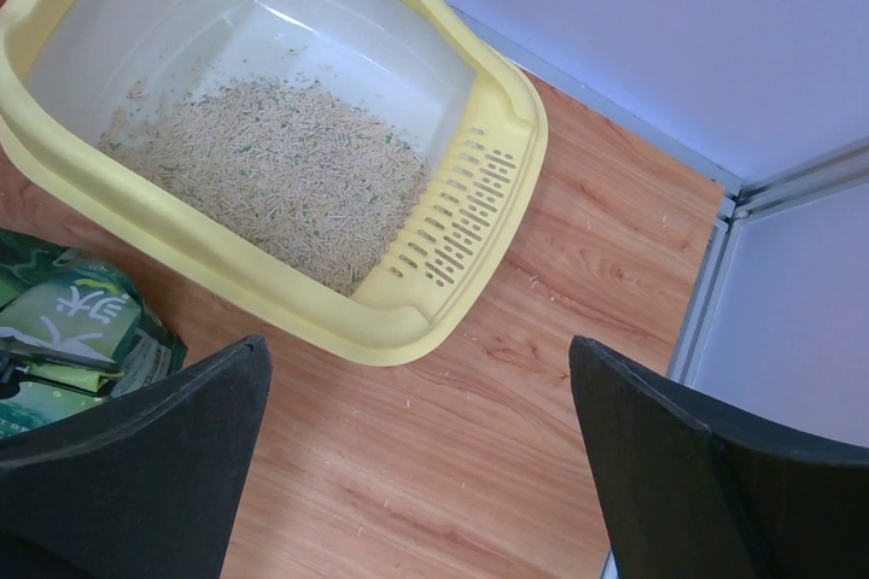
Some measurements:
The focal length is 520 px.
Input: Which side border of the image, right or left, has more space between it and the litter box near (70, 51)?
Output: Right
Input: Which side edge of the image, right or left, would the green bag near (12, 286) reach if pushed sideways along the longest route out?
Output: Right
